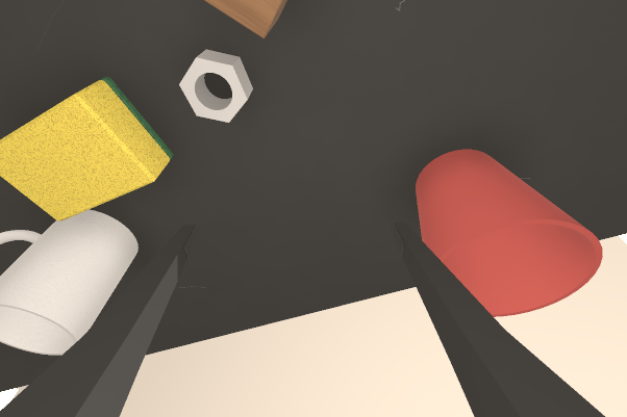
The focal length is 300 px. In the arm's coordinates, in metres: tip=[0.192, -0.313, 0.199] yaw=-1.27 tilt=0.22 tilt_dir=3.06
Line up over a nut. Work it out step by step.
Nut: at (204, 97)
Going straight down, the gripper lands at: (307, 113)
Offset right in the image: about -0.070 m
Offset up in the image: about 0.015 m
Image right, in the arm's axes = (cos(yaw), sin(yaw)) = (cos(-1.27), sin(-1.27)) = (0.296, -0.955)
Image up, in the arm's axes = (-sin(yaw), cos(yaw)) = (0.955, 0.296)
Move = offset right * image right + offset up * image up = -0.070 * (0.296, -0.955) + 0.015 * (0.955, 0.296) = (-0.006, 0.071) m
Goal = tip + move = (0.192, -0.313) + (-0.006, 0.071) = (0.186, -0.242) m
Distance to move = sqrt((-0.006)^2 + 0.071^2) = 0.071 m
Already lined up (within 0.02 m)? 0.071 >= 0.02, so no
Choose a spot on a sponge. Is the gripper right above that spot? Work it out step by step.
Sponge: at (80, 152)
Going straight down, the gripper lands at: (307, 113)
Offset right in the image: about -0.156 m
Offset up in the image: about -0.017 m
Image right, in the arm's axes = (cos(yaw), sin(yaw)) = (cos(-1.27), sin(-1.27)) = (0.296, -0.955)
Image up, in the arm's axes = (-sin(yaw), cos(yaw)) = (0.955, 0.296)
Move = offset right * image right + offset up * image up = -0.156 * (0.296, -0.955) + (-0.017) * (0.955, 0.296) = (-0.062, 0.144) m
Goal = tip + move = (0.192, -0.313) + (-0.062, 0.144) = (0.130, -0.169) m
Distance to move = sqrt((-0.062)^2 + 0.144^2) = 0.157 m
Lined up (within 0.02 m)? 0.157 >= 0.02, so no
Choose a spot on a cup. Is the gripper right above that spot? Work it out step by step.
Cup: at (504, 256)
Going straight down, the gripper lands at: (307, 113)
Offset right in the image: about 0.149 m
Offset up in the image: about -0.082 m
Image right, in the arm's axes = (cos(yaw), sin(yaw)) = (cos(-1.27), sin(-1.27)) = (0.296, -0.955)
Image up, in the arm's axes = (-sin(yaw), cos(yaw)) = (0.955, 0.296)
Move = offset right * image right + offset up * image up = 0.149 * (0.296, -0.955) + (-0.082) * (0.955, 0.296) = (-0.034, -0.167) m
Goal = tip + move = (0.192, -0.313) + (-0.034, -0.167) = (0.158, -0.480) m
Distance to move = sqrt((-0.034)^2 + (-0.167)^2) = 0.170 m
Lined up (within 0.02 m)? 0.170 >= 0.02, so no
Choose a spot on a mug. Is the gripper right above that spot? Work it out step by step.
Mug: at (51, 282)
Going straight down, the gripper lands at: (307, 113)
Offset right in the image: about -0.196 m
Offset up in the image: about -0.112 m
Image right, in the arm's axes = (cos(yaw), sin(yaw)) = (cos(-1.27), sin(-1.27)) = (0.296, -0.955)
Image up, in the arm's axes = (-sin(yaw), cos(yaw)) = (0.955, 0.296)
Move = offset right * image right + offset up * image up = -0.196 * (0.296, -0.955) + (-0.112) * (0.955, 0.296) = (-0.165, 0.154) m
Goal = tip + move = (0.192, -0.313) + (-0.165, 0.154) = (0.027, -0.159) m
Distance to move = sqrt((-0.165)^2 + 0.154^2) = 0.226 m
Lined up (within 0.02 m)? 0.226 >= 0.02, so no
